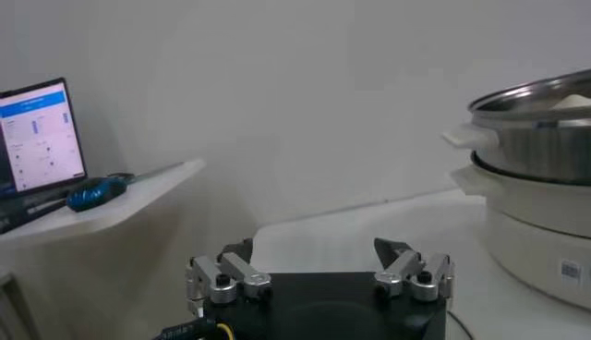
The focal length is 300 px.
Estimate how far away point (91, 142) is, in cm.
76.6
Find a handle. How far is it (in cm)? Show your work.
Pixel: (473, 137)
Opposite edges: (442, 134), (498, 139)
Size in the image = √((498 - 442)² + (139 - 134)²) = 56 px
True size ≈ 7.0 cm
Depth = focal length × true size / size in the image = 300 × 7.0 / 56 = 37.5 cm
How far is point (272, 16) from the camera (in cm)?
64.5
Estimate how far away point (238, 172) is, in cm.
74.7
